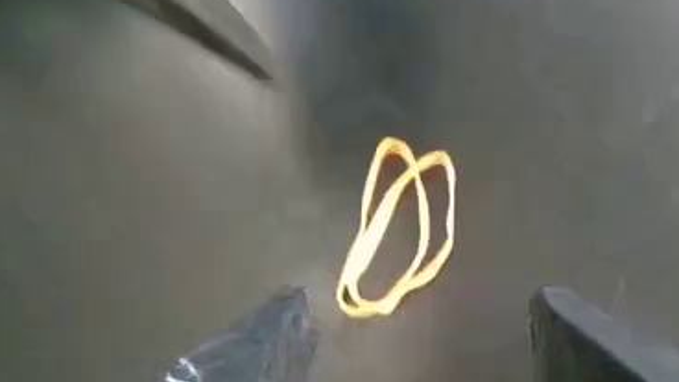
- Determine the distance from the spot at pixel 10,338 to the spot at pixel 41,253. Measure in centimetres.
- Roughly 4.2 cm in a straight line.
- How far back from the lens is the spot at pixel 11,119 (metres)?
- That's 0.330 m.
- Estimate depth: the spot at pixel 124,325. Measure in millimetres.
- Somewhere near 283 mm.
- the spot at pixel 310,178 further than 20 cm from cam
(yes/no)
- Yes
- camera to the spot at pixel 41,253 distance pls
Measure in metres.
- The camera is 0.303 m from the spot at pixel 41,253.
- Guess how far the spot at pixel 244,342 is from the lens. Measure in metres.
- Roughly 0.081 m from the viewpoint.
